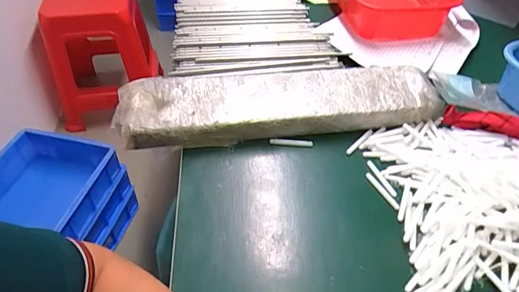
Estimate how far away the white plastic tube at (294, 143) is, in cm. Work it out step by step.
Opposite edges: (269, 141), (313, 144)
Real size ≈ 6.2 cm
Apparent size = √((313 − 269)² + (144 − 141)²) = 44 px
Focal length ≈ 380 px
Distance from the camera = focal length × real size / apparent size = 380 × 6.2 / 44 = 53.5 cm
